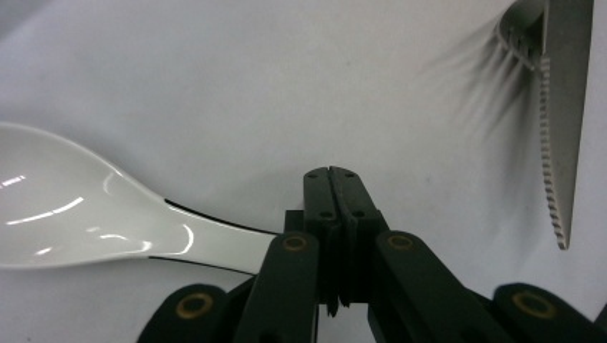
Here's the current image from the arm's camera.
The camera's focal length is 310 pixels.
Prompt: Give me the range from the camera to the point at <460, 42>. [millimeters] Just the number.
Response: 133

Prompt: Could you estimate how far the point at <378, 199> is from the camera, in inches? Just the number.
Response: 5

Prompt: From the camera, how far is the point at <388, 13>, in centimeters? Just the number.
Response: 13

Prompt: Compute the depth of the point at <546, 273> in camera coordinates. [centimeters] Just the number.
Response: 12

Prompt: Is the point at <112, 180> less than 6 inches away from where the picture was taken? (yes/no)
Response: yes

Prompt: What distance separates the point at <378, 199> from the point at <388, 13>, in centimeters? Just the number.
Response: 8

